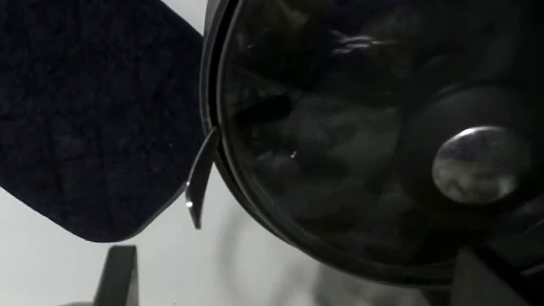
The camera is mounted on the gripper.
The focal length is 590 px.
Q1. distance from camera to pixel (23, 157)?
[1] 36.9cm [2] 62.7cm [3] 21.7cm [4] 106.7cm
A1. 1

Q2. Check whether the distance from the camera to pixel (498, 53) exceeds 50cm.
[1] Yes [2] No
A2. 2

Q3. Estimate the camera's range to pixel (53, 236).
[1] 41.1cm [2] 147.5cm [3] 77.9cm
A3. 1

